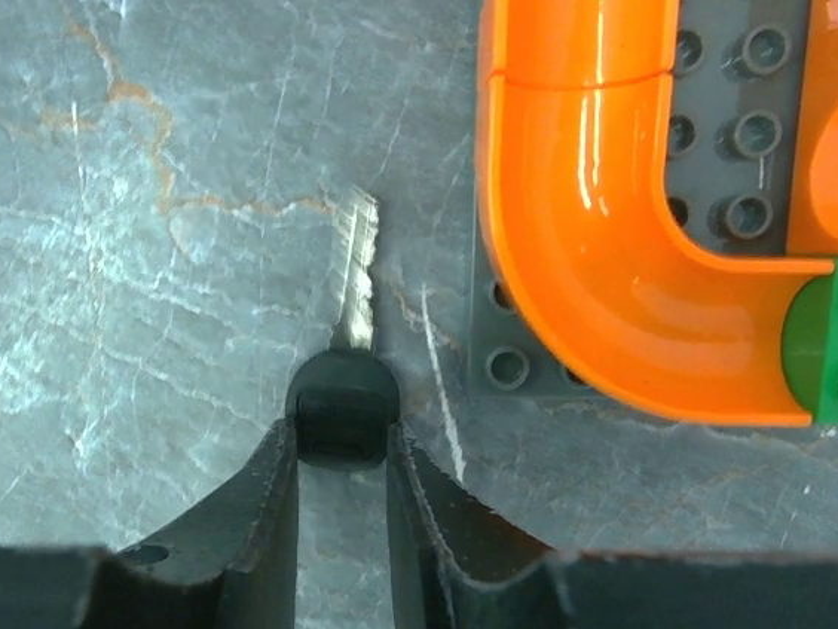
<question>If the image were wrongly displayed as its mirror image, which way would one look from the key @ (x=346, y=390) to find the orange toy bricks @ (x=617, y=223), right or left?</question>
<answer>Left.</answer>
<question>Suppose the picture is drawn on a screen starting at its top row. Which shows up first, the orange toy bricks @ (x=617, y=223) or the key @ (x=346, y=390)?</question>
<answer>The orange toy bricks.</answer>
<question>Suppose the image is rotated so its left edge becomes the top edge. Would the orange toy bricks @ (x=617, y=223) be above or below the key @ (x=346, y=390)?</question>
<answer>Below.</answer>
